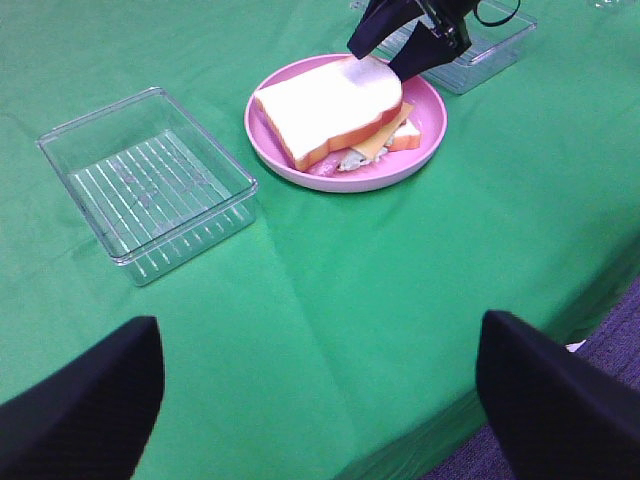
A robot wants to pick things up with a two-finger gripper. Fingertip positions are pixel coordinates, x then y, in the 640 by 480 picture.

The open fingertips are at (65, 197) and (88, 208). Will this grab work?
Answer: No

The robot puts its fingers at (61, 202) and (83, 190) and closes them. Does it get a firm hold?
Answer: Yes

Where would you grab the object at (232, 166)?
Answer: [[184, 158], [228, 146]]

